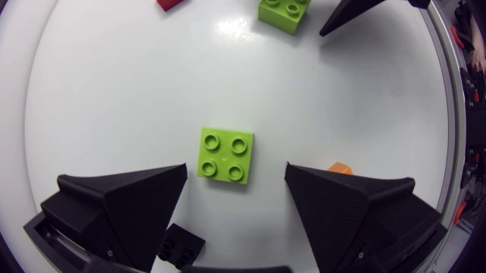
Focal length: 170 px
the small green brick at pixel (225, 144) physical width = 3.1 centimeters.
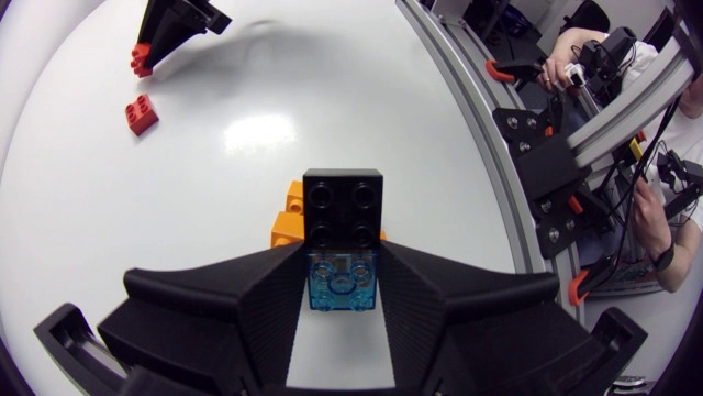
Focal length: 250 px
the black square duplo brick at pixel (343, 191) physical width = 3.2 centimeters.
